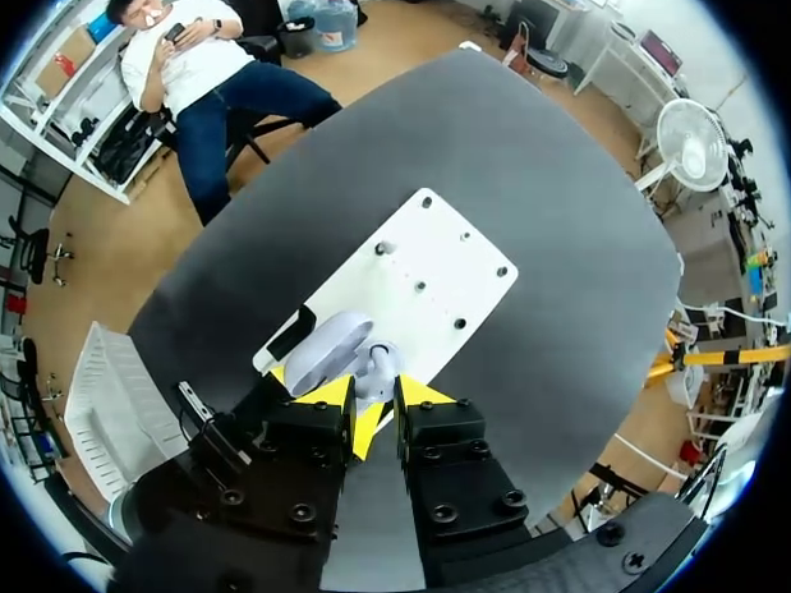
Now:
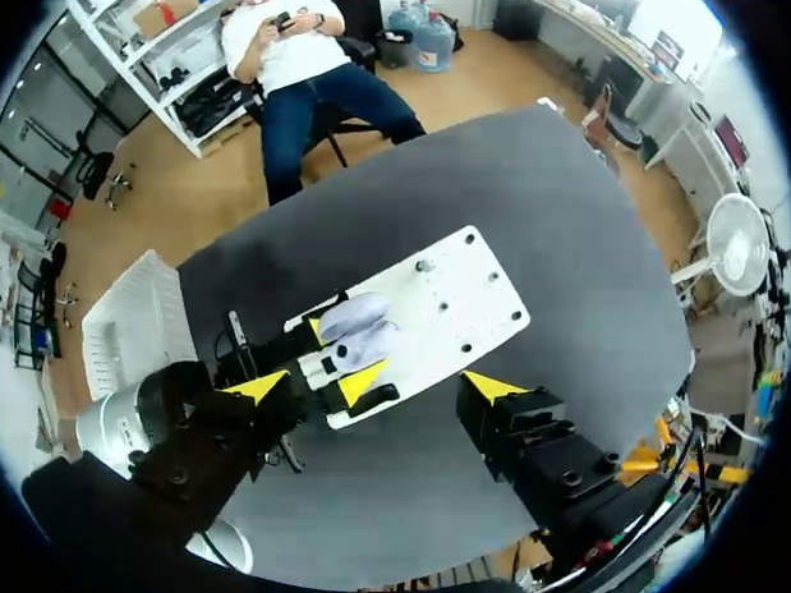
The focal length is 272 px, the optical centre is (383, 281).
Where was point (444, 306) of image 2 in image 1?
[420, 285]
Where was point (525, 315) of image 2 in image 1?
[512, 268]
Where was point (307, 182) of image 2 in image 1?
[234, 194]
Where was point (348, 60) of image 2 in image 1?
[251, 59]
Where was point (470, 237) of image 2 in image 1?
[427, 200]
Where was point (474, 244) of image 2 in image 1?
[433, 207]
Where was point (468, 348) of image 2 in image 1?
[462, 323]
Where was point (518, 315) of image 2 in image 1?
[503, 270]
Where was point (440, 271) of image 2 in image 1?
[404, 248]
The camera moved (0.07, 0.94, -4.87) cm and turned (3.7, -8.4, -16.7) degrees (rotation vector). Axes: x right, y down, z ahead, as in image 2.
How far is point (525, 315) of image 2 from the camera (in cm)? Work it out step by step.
In image 1: (512, 268)
Lens distortion: too large to triangulate
Estimated depth ≈ 32.5 cm
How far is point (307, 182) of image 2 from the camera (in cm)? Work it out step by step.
In image 1: (234, 194)
Lens distortion: too large to triangulate
Estimated depth ≈ 130.1 cm
